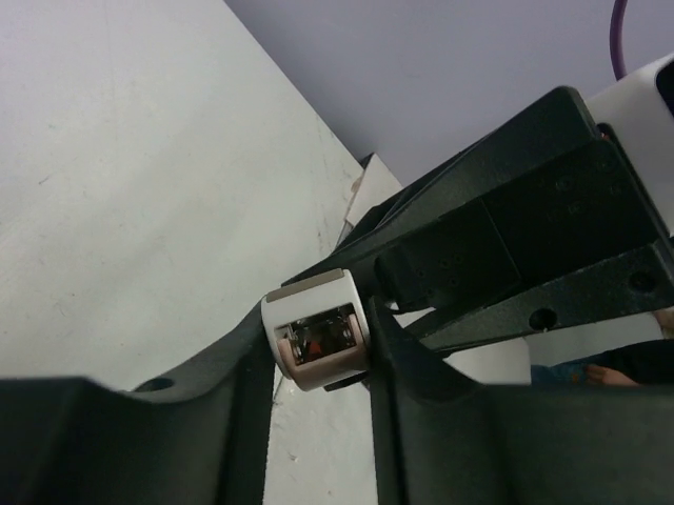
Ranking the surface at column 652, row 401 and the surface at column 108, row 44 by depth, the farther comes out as the surface at column 108, row 44.
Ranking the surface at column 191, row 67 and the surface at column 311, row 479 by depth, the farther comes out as the surface at column 191, row 67.
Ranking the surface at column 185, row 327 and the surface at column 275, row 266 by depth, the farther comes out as the surface at column 275, row 266.
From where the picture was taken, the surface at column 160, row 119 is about 42.0 cm away.
